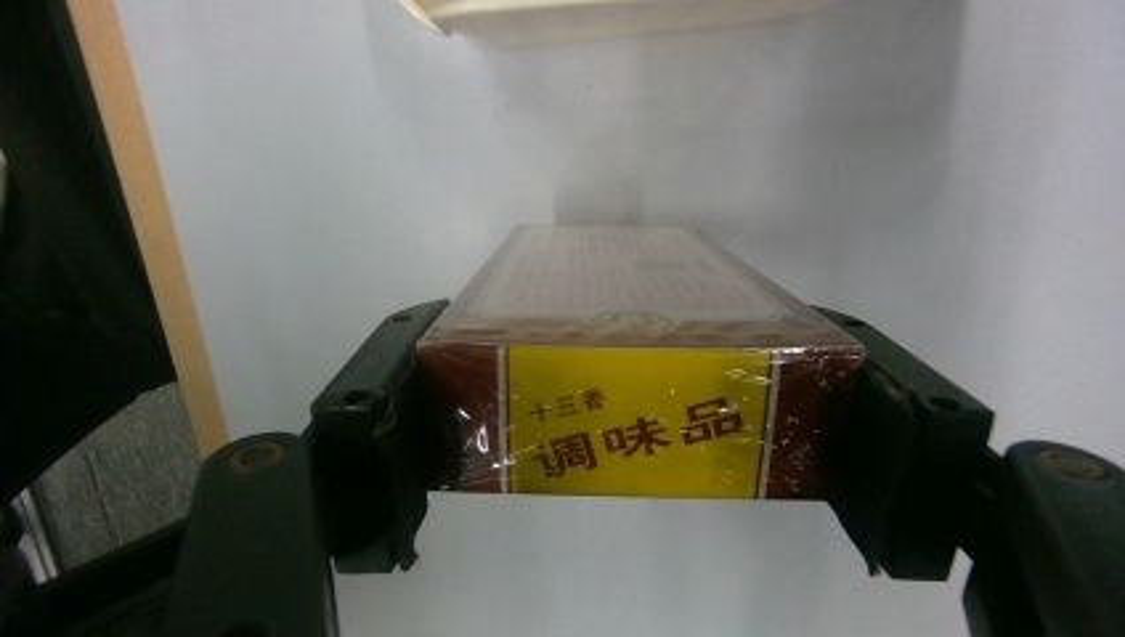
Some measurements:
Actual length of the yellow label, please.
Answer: It measures roughly 3.0 cm.
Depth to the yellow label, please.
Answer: Around 6.7 cm.
